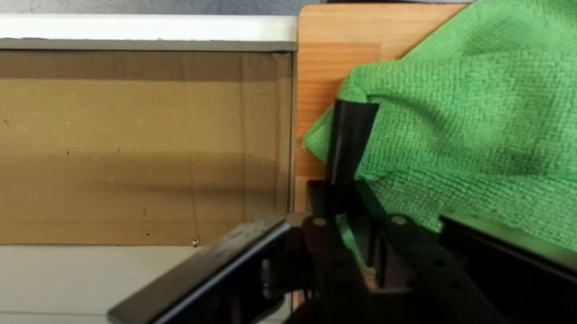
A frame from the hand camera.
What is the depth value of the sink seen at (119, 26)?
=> 0.188 m
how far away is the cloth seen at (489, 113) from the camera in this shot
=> 0.162 m
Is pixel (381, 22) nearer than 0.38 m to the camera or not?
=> yes
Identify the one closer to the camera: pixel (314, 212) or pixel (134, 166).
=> pixel (314, 212)
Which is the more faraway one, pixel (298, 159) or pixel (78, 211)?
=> pixel (78, 211)
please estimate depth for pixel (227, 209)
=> 0.292 m
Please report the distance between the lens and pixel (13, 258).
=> 0.275 m
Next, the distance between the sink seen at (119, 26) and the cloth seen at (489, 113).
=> 0.178 m
